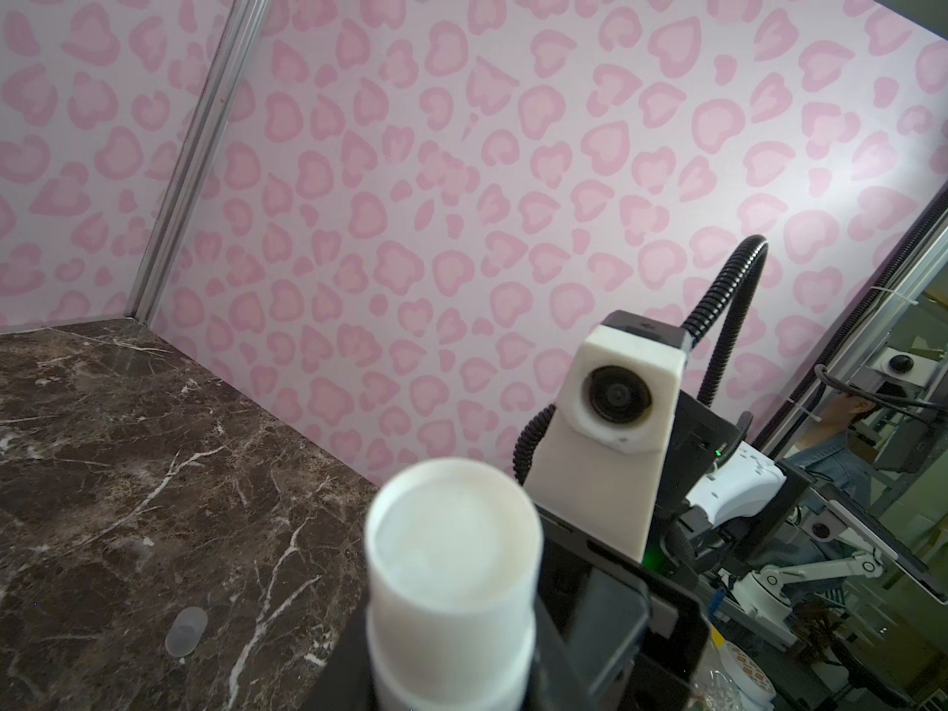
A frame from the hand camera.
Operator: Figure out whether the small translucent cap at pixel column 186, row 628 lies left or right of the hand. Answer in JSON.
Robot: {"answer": "left"}
